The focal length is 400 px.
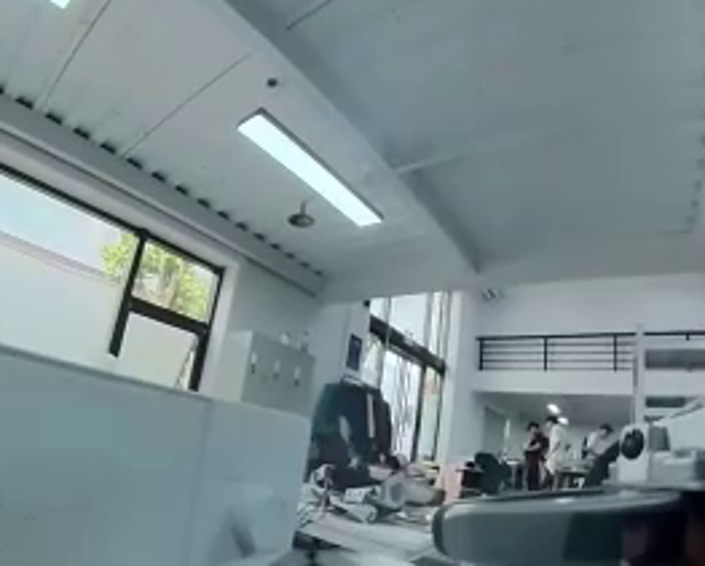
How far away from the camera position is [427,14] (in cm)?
177.5

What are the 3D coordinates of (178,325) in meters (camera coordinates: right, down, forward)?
(-1.625, 0.370, 3.549)

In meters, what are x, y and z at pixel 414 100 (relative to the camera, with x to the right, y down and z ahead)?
(0.356, -1.038, 2.274)

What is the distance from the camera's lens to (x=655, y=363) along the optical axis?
255.4cm

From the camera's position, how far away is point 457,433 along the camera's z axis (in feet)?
17.989

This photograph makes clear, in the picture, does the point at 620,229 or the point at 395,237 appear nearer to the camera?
the point at 620,229

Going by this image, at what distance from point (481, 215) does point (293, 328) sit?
2.344 m

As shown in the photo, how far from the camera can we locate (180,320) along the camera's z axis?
358.5cm

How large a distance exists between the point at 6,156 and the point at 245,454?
11.262 ft

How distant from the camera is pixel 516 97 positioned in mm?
2160

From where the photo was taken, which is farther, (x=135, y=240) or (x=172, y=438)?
(x=135, y=240)

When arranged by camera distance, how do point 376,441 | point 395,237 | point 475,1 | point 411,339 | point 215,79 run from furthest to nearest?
point 411,339, point 376,441, point 395,237, point 215,79, point 475,1

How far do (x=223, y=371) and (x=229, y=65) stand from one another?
2.392 meters

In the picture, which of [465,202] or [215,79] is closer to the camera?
[215,79]

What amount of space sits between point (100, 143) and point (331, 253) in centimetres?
243.6

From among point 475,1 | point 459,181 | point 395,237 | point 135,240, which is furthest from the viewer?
point 395,237

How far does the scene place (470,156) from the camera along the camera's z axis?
2.650 metres

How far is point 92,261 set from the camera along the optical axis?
2964 millimetres

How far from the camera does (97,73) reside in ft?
6.994

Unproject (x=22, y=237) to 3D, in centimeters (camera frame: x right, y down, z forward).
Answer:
(-245.9, -44.3, 251.8)

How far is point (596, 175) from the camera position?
2.618 metres

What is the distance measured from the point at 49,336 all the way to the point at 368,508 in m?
2.772

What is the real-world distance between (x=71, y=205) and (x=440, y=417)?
517.9 cm
